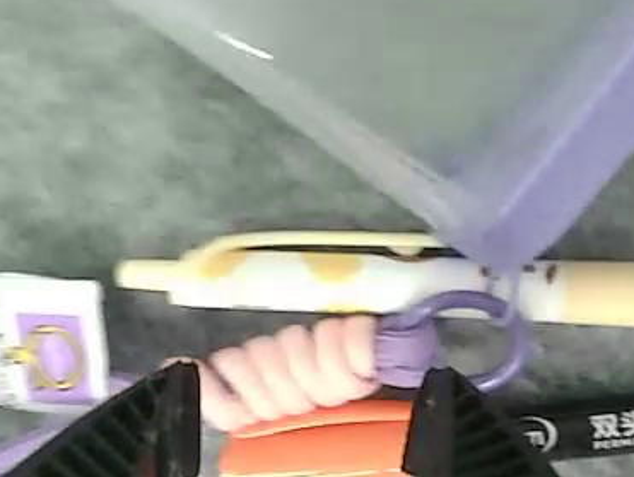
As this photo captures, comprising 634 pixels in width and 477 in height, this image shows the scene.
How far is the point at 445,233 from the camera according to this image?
0.150 meters

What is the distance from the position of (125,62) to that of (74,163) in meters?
0.024

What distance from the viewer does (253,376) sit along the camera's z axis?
0.154m

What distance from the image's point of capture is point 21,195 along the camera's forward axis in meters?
0.158

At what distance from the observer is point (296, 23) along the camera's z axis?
0.141 meters

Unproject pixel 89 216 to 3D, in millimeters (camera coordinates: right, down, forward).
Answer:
(-47, -5, 158)

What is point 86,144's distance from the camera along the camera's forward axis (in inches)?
6.03

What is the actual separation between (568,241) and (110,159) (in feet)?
0.295

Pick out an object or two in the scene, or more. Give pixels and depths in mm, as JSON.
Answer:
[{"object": "tag", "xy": [33, 342], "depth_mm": 160}, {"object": "pink coil", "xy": [289, 366], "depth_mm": 154}, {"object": "purple pouch", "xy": [416, 9], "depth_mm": 138}]

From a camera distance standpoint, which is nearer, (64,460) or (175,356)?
(64,460)

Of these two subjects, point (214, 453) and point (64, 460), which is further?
point (214, 453)

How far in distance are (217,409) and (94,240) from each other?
4.4 cm

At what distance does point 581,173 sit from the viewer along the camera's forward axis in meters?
0.143

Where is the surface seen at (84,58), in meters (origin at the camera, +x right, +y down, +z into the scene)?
(-0.045, -0.035, 0.147)

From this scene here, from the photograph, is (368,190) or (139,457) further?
(368,190)

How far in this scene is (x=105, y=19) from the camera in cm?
14.5

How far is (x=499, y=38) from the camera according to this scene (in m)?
0.139

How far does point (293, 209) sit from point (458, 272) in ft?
0.111
